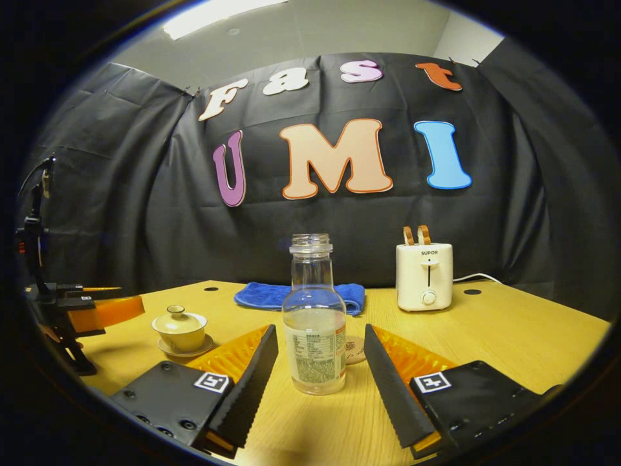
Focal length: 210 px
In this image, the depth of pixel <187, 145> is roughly 97.5 centimetres.
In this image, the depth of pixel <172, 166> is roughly 94.2 centimetres.
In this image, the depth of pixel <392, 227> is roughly 63.9 centimetres.
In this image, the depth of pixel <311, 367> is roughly 16.1 centimetres.
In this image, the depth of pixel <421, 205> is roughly 60.7 centimetres.
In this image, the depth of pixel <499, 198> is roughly 49.4 centimetres.
